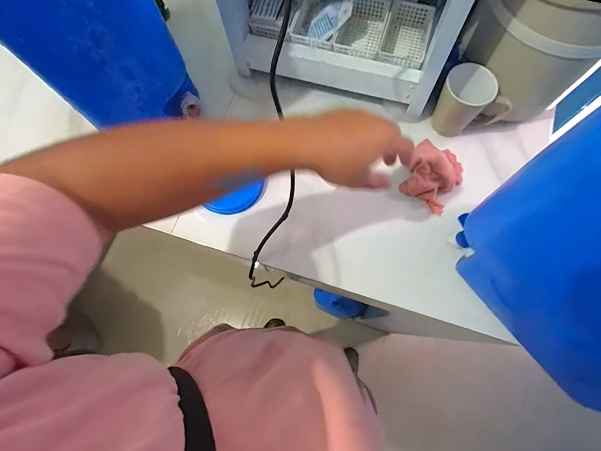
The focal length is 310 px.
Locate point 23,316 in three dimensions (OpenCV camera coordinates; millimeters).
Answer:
(-166, 55, 196)

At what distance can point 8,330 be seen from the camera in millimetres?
188

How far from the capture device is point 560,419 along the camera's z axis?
111.8cm

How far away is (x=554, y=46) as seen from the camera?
1.390 ft

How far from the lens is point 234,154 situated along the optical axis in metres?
0.28

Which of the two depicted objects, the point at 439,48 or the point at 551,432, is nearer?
the point at 439,48

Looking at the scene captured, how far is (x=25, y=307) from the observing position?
0.644 feet

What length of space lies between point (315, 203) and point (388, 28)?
13.36 inches

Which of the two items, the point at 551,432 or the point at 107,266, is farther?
the point at 107,266

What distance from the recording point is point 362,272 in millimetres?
532

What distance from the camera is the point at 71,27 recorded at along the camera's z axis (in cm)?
36.3

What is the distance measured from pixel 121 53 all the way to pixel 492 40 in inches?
20.62

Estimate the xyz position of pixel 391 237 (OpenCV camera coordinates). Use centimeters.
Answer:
(15.8, 2.1, 53.3)

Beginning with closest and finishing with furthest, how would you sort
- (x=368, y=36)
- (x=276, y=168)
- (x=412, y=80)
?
(x=276, y=168) → (x=412, y=80) → (x=368, y=36)

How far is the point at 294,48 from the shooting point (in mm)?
542

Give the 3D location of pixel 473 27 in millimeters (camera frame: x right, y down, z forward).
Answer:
(282, -320, 512)

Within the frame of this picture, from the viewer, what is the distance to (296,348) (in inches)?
14.95

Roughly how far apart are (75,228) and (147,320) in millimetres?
1209

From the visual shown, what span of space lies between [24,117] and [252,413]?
2.460ft

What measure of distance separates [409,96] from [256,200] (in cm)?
31.9

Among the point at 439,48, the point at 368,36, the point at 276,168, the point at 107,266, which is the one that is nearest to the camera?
the point at 276,168

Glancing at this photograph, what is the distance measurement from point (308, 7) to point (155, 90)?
0.32m

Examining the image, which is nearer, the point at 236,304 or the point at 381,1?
the point at 381,1
